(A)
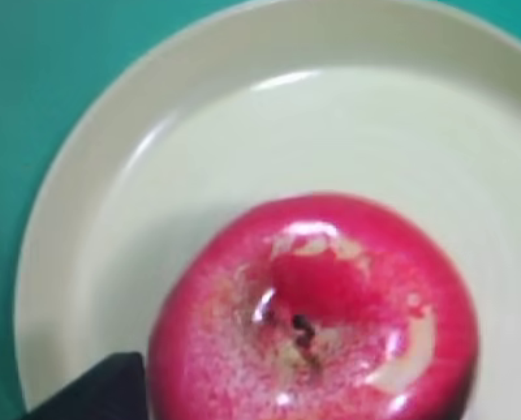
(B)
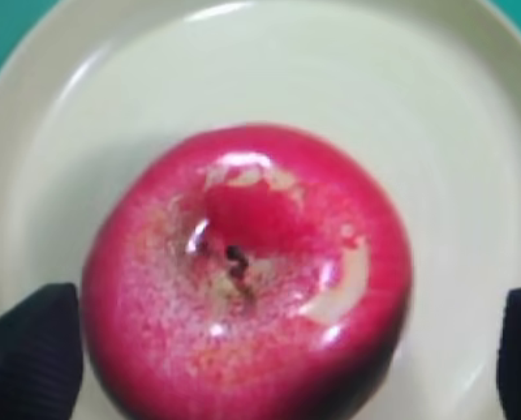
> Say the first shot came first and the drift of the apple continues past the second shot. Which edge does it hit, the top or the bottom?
the top
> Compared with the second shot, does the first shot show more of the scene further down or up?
up
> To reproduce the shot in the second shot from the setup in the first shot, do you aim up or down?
down
